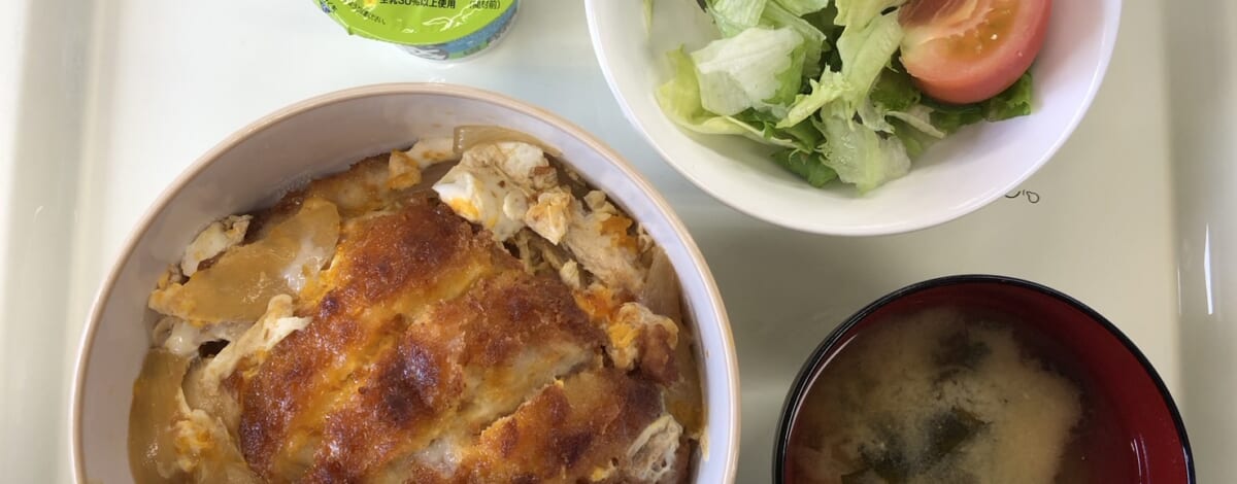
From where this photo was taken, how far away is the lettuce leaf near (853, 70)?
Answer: 27.8 centimeters
